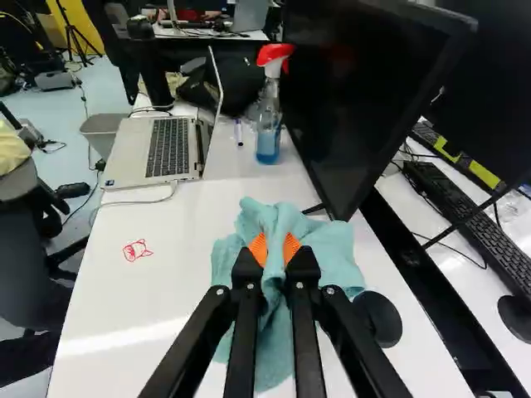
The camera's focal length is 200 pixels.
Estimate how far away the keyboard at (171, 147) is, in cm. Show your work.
Real size ≈ 10.4 cm
Endpoints: (149, 147), (187, 147)
Size in pixels = 187 − 149 = 38 px
Distance from the camera = focal length × real size ÷ size in pixels = 200 × 10.4 ÷ 38 = 54.7 cm
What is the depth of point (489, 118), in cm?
40.6
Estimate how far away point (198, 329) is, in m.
0.101
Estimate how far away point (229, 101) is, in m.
0.699
